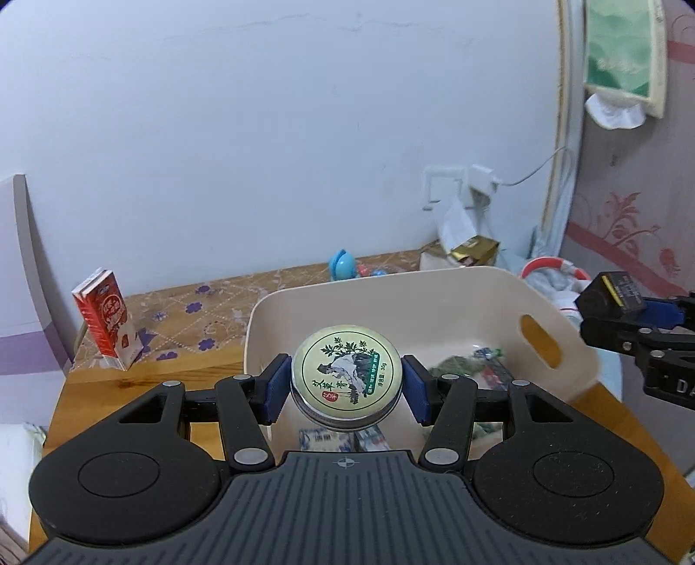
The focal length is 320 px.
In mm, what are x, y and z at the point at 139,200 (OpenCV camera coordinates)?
(-358, -148, 462)

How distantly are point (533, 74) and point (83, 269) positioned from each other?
1.043m

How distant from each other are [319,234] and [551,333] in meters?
0.435

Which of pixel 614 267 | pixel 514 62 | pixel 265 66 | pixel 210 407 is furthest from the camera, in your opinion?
pixel 614 267

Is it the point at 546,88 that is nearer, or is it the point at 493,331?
the point at 493,331

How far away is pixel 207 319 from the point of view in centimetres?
46.8

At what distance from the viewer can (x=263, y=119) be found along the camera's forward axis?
0.464 m

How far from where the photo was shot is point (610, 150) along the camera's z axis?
1.674ft

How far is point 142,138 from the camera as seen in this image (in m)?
0.413

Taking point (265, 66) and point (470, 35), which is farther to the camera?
point (470, 35)

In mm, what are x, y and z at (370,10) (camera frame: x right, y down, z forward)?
(40, -470, 403)

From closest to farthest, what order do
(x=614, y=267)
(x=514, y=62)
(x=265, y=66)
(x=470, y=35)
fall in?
(x=265, y=66) → (x=470, y=35) → (x=514, y=62) → (x=614, y=267)

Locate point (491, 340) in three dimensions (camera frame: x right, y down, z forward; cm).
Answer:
(18.6, 7.0, 38.5)

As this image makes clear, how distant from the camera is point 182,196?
0.487m

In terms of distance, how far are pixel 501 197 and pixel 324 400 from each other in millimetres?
709

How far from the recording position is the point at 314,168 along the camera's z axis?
53.4 cm

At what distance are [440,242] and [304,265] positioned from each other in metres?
0.259

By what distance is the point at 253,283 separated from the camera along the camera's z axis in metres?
0.559

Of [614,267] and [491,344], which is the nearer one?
[491,344]

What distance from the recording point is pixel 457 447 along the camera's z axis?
64 mm

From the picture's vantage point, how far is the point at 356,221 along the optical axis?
23.94 inches

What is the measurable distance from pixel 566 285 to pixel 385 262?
1.335 feet

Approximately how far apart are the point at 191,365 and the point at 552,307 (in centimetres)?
43.7
